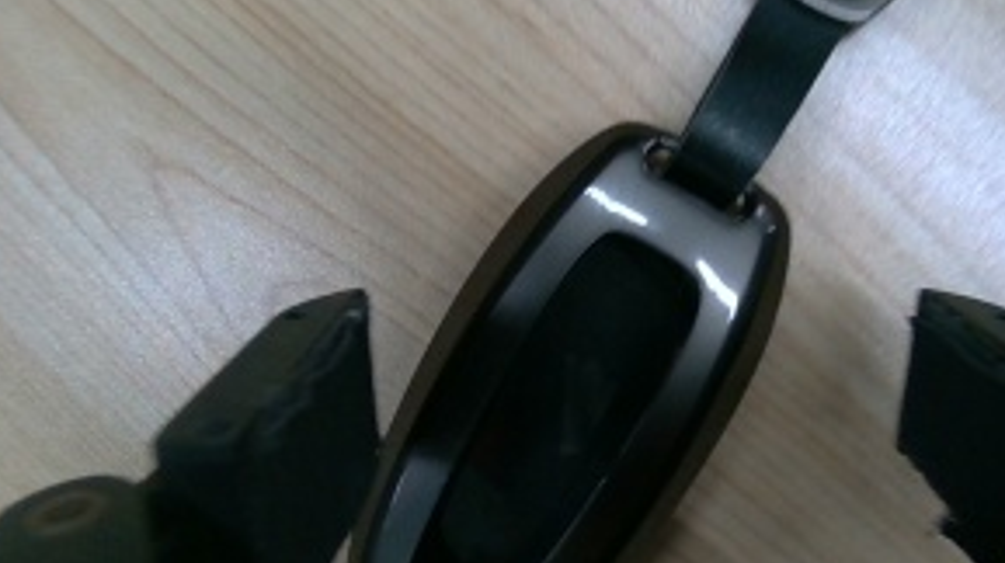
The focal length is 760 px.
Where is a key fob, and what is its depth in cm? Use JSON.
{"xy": [603, 335], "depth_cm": 10.4}
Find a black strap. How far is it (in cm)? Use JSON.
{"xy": [787, 39], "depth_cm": 10.1}
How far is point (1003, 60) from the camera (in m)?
0.11
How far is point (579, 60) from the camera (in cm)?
11.4
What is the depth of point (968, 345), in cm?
8.0
